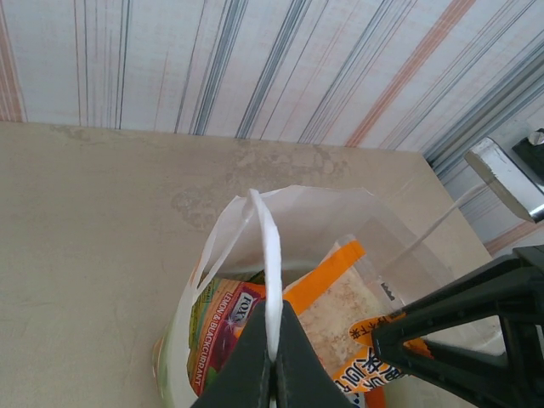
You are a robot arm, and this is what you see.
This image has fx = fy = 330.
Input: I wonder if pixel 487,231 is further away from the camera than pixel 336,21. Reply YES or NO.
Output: YES
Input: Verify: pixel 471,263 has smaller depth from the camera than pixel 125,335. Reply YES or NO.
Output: NO
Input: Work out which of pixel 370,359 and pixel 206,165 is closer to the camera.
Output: pixel 370,359
